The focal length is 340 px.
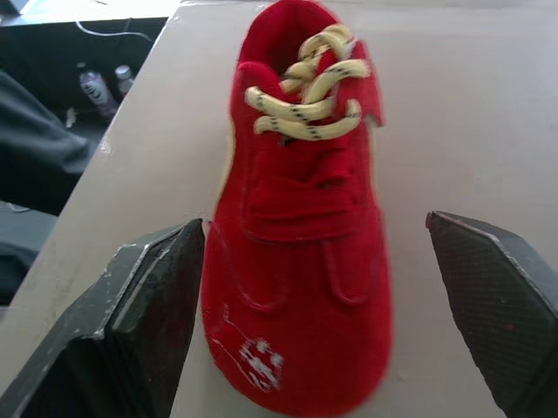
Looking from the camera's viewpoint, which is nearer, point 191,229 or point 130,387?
point 130,387

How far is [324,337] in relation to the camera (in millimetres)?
109

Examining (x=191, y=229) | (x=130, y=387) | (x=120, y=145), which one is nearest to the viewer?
(x=130, y=387)

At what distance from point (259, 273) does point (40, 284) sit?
0.116 meters

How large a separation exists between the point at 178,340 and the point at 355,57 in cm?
9.7

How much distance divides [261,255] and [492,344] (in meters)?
0.069

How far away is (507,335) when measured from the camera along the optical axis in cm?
6.5

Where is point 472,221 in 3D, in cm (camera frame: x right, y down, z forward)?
(4.8, 0.5, 8.6)

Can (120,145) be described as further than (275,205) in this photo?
Yes

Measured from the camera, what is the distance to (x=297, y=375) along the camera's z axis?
0.355 ft

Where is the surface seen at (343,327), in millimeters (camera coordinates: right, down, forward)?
(20, 40, 109)

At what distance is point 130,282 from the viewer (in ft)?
0.211

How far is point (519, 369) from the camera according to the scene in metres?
0.061

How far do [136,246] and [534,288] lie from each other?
0.078 metres

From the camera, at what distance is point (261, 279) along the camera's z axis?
0.114 metres

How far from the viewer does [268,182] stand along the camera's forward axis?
0.118 meters

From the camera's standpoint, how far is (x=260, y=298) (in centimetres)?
11.3

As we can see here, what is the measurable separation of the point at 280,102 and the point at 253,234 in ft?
0.146

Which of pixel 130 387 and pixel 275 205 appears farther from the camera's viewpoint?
pixel 275 205

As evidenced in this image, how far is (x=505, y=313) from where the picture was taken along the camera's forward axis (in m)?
0.066

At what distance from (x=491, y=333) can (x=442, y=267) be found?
0.97 inches

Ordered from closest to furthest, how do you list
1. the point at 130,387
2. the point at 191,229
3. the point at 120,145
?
the point at 130,387
the point at 191,229
the point at 120,145

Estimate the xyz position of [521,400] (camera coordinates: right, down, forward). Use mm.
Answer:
(44, 36, 61)
